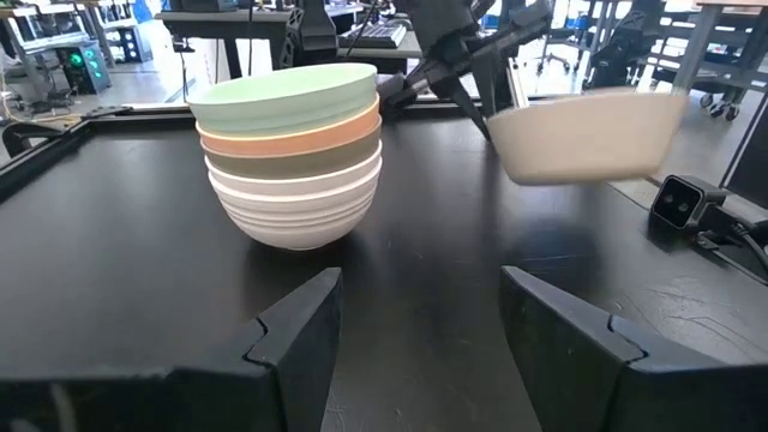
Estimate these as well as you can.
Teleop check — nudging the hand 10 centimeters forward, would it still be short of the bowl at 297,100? Yep
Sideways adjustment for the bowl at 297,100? 72 millimeters left
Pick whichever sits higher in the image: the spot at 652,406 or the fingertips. The fingertips
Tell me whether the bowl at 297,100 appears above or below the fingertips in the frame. Above
